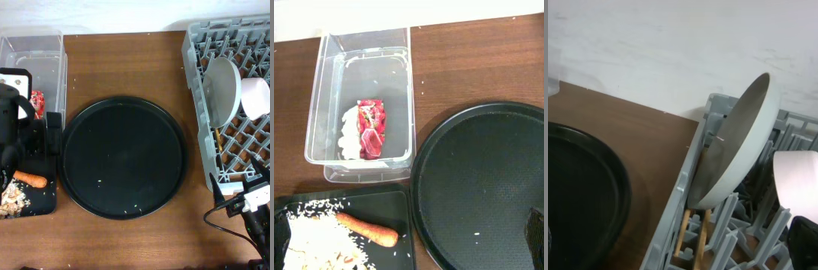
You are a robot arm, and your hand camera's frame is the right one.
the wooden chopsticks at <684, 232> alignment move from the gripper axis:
0.021 metres right, 0.156 metres down
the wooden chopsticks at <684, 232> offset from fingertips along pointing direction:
0.151 metres
